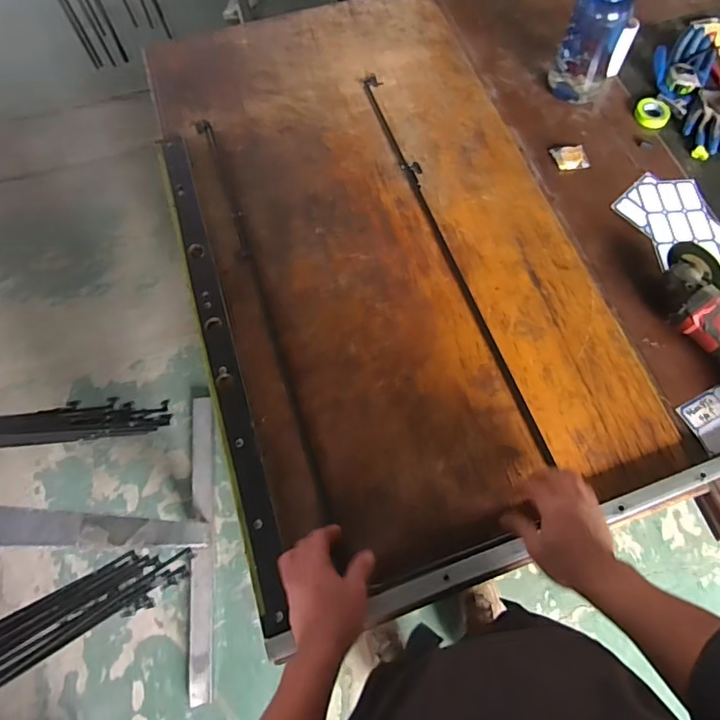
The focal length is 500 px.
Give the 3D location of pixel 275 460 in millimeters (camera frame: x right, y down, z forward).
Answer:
(-117, 145, 751)

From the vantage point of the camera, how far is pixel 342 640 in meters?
0.552

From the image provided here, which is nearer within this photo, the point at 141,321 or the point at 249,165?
the point at 249,165

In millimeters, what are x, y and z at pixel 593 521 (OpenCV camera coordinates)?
(280, 192, 572)

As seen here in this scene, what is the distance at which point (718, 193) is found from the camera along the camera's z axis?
86.6 centimetres

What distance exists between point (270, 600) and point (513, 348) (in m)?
0.503

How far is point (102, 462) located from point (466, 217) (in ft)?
4.299

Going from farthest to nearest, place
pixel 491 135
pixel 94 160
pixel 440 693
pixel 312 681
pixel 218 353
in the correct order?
pixel 94 160, pixel 491 135, pixel 218 353, pixel 312 681, pixel 440 693

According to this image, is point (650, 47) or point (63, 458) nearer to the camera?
point (650, 47)

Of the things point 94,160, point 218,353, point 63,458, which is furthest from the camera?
point 94,160

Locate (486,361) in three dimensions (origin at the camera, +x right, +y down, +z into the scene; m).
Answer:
(0.206, 0.001, 0.775)

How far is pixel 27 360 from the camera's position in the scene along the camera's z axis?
1.689m

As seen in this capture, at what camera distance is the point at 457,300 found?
0.817 meters

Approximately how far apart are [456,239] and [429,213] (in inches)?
2.92

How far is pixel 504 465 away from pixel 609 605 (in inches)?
9.31

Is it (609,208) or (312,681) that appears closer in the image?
(312,681)

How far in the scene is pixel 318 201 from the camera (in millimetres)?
923

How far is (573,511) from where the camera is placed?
0.572 m

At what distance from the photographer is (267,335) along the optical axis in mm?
824

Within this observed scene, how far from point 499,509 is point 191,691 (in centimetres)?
105.0

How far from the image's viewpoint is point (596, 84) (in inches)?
36.89

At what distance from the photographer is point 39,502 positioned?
155.4 cm

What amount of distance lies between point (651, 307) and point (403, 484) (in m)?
0.489
